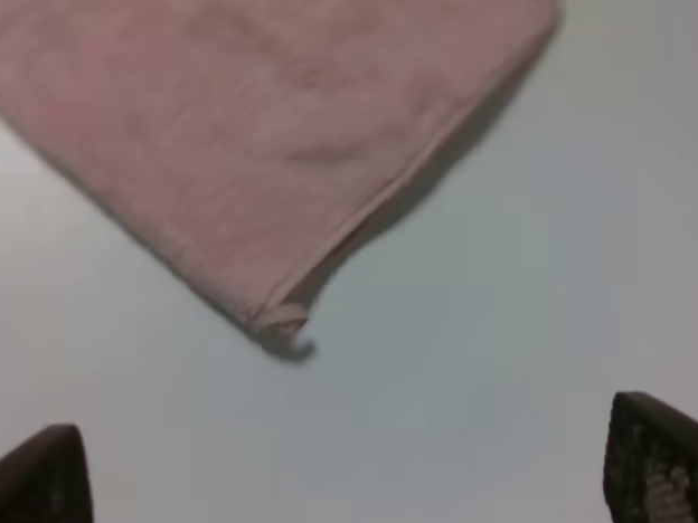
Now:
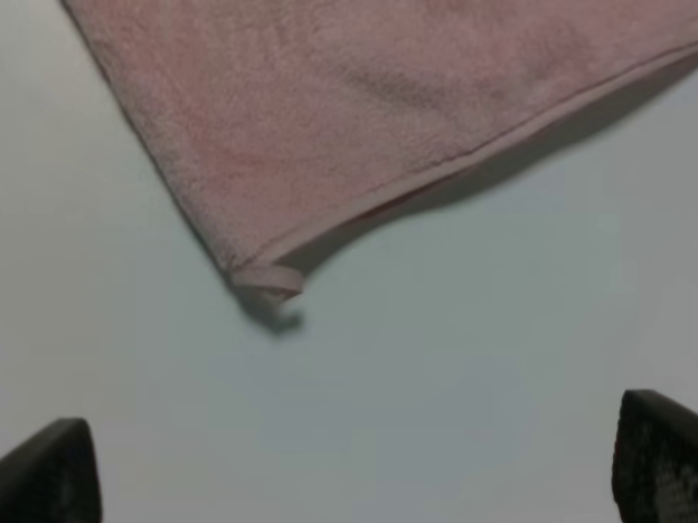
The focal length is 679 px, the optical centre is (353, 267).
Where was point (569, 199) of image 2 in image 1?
[479, 191]
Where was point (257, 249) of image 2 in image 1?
[265, 297]
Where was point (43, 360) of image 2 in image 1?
[132, 439]
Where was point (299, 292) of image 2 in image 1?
[306, 319]
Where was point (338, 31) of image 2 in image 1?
[268, 129]
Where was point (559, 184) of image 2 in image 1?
[468, 183]
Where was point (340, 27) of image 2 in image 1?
[269, 125]
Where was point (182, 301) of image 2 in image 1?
[221, 360]
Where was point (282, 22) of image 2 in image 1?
[226, 136]
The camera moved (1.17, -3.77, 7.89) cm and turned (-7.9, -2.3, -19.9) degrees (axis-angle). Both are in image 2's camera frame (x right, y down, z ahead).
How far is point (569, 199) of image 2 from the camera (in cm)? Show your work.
Same point in image 1: (479, 191)
Lens distortion: small
With the camera's turn undone = (479, 191) rotated by (7.9, 2.3, 19.9) degrees = (545, 149)
Shift in y = 149 - 199 = -50 px
Pixels from centre = 149 - 267 = -118 px
Depth = (focal length * move down - pixels from centre * move ahead) / shift = (679 * (-3.77) - (-118) * 7.89) / (-50) = (-2559.83 - (-931.02)) / (-50) = -1628.81 / (-50) = 32.6 cm
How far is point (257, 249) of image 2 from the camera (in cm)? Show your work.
Same point in image 1: (265, 297)
Lens distortion: small
With the camera's turn undone = (265, 297) rotated by (7.9, 2.3, 19.9) degrees = (303, 178)
Shift in y = 178 - 249 = -71 px
Pixels from centre = 178 - 267 = -89 px
Depth = (focal length * move down - pixels from centre * move ahead) / shift = (679 * (-3.77) - (-89) * 7.89) / (-71) = (-2559.83 - (-702.21)) / (-71) = -1857.62 / (-71) = 26.2 cm
